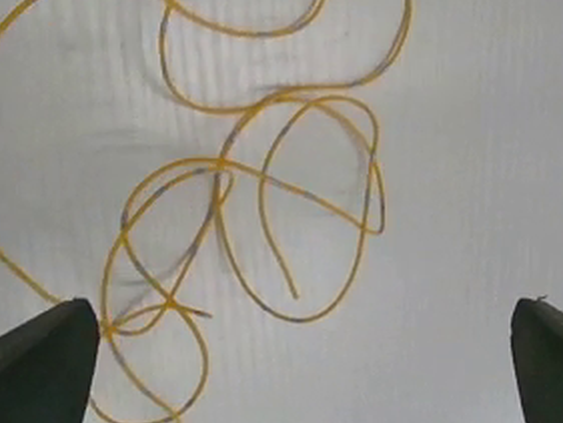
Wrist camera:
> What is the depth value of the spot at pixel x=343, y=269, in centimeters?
It's roughly 27.8 cm from the lens.
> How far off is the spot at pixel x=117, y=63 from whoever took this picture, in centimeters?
Estimated at 23.3 cm.
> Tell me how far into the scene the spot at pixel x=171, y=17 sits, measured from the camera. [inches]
Estimated at 9.3 in.
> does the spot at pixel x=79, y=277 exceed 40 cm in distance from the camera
no
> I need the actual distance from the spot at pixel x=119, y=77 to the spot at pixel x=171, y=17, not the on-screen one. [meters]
About 0.024 m.
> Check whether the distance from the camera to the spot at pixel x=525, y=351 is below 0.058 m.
no
